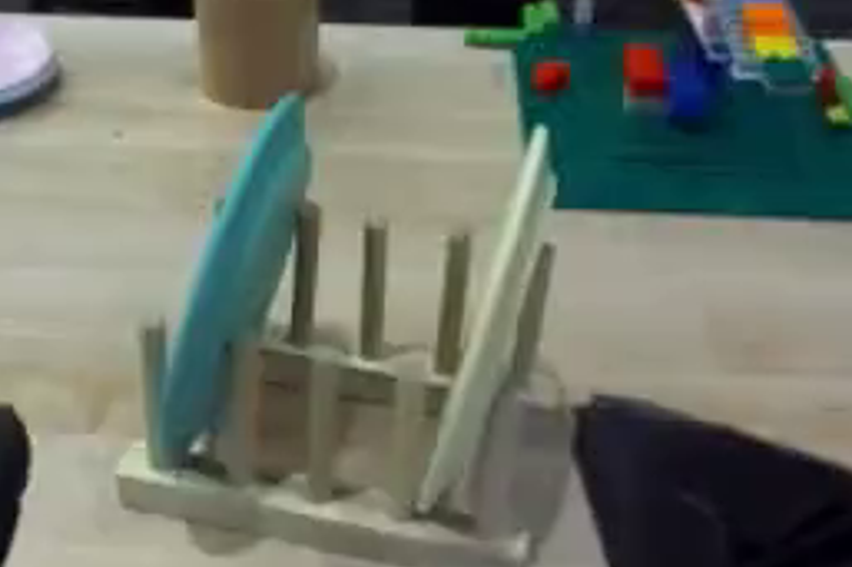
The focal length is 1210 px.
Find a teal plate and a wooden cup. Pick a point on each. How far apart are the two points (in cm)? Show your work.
Teal plate: at (237, 273), depth ≈ 31.7 cm
Wooden cup: at (260, 11), depth ≈ 54.2 cm
Difference in the image plane ≈ 12.9 cm
Depth difference = 54.2 - 31.7 = 22.5 cm
Straight-line distance = √(difference in the image plane² + depth difference²) = √(12.9² + 22.5²) = 25.9 cm
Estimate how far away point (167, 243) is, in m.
0.488
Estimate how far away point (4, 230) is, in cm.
49.4
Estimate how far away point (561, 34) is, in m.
0.616
